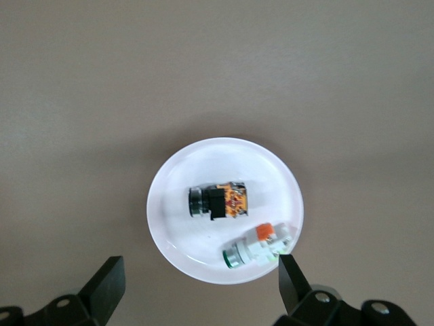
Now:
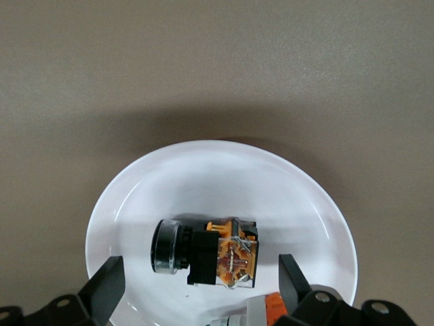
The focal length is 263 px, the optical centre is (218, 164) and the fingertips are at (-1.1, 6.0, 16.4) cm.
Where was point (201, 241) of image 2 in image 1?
[215, 193]
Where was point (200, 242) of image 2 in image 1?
[214, 194]
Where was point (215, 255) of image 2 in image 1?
[223, 200]
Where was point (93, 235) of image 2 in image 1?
[150, 203]
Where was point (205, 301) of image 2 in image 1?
[220, 238]
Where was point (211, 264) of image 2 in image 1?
[222, 205]
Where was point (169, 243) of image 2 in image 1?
[198, 199]
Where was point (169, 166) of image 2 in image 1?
[190, 157]
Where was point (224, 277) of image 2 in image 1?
[230, 212]
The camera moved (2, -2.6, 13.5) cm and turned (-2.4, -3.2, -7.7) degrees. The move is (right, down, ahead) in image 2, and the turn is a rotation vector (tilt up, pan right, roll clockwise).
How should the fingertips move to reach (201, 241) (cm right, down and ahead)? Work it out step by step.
Match in image 1: (215, 193)
Lens distortion: small
With the camera's turn undone = (215, 193) rotated by (2.4, 3.2, 7.7) degrees = (227, 182)
Shift in y = 182 − 241 = -59 px
Pixels from centre = 182 − 164 = 18 px
Depth = (focal length × move down − pixels from centre × move ahead) ÷ shift = (263 × (-2.6) − 18 × 13.5) ÷ (-59) = (-683.8 − 243) ÷ (-59) = -926.8 ÷ (-59) = 15.7 cm
Right of the camera = (x − centre x) × depth ÷ focal length = (201 − 218) × 15.7 ÷ 263 = -1.0 cm
Down from the camera = (y − centre y) × depth ÷ focal length = (241 − 164) × 15.7 ÷ 263 = 4.6 cm
Offset = (right, down, depth) − fingertips = (-1.0, 4.6, 15.7) − (-1.1, 6.0, 16.4) = (0.1, -1.4, -0.7) cm
Is that point where the fingertips would close? maybe
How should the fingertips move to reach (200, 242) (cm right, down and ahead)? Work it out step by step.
Match in image 1: (214, 194)
Lens distortion: small
With the camera's turn undone = (214, 194) rotated by (2.4, 3.2, 7.7) degrees = (225, 183)
Shift in y = 183 − 242 = -59 px
Pixels from centre = 183 − 164 = 19 px
Depth = (focal length × move down − pixels from centre × move ahead) ÷ shift = (263 × (-2.6) − 19 × 13.5) ÷ (-59) = (-683.8 − 256.5) ÷ (-59) = -940.3 ÷ (-59) = 15.9 cm
Right of the camera = (x − centre x) × depth ÷ focal length = (200 − 218) × 15.9 ÷ 263 = -1.1 cm
Down from the camera = (y − centre y) × depth ÷ focal length = (242 − 164) × 15.9 ÷ 263 = 4.7 cm
Offset = (right, down, depth) − fingertips = (-1.1, 4.7, 15.9) − (-1.1, 6.0, 16.4) = (0.0, -1.3, -0.5) cm
Is that point where the fingertips would close? maybe
